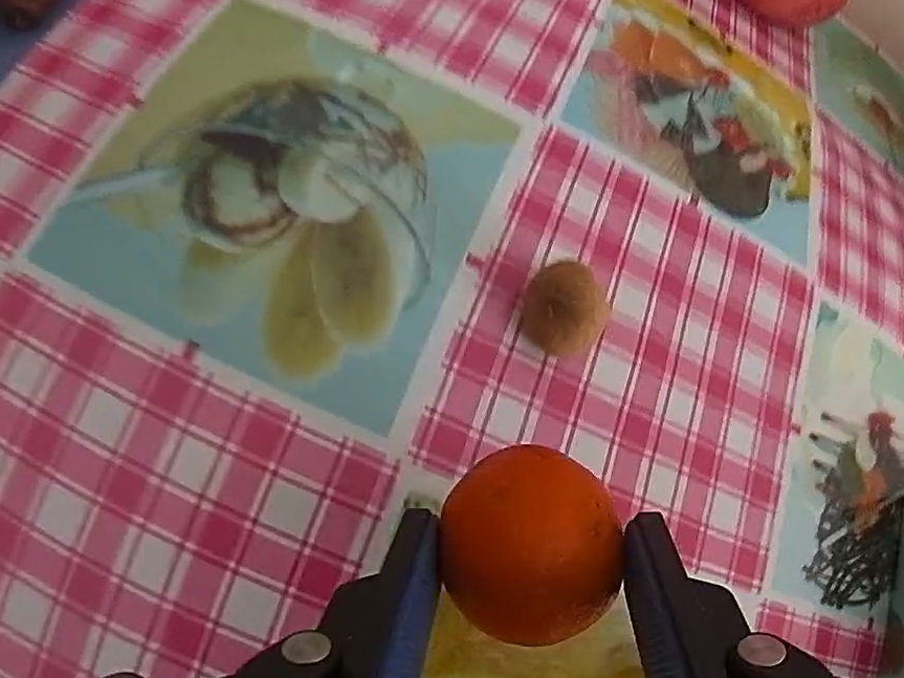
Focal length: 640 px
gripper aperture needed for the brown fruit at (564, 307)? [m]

0.024 meters

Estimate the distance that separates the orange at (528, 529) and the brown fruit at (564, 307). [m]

0.076 meters

